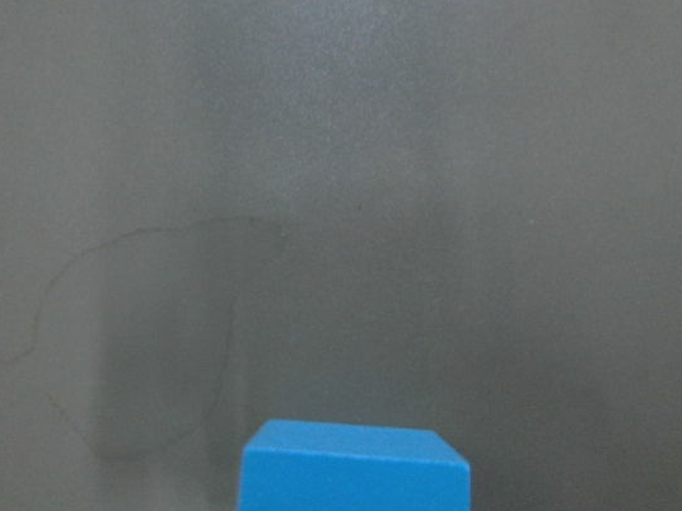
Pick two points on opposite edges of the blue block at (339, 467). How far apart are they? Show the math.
Actual size ≈ 4.9 cm
Endpoints: (242, 467), (468, 467)
Size in pixels = 468 - 242 = 226 px
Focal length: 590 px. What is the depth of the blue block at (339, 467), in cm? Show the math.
Depth = focal length · actual size / size in pixels = 590 · 4.9 / 226 = 12.8 cm
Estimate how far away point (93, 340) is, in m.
0.185
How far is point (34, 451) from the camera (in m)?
0.178
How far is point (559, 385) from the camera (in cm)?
18.2
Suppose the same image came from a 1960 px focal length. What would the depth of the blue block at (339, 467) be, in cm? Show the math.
Depth = focal length · actual size / size in pixels = 1960 · 4.9 / 226 = 42.5 cm
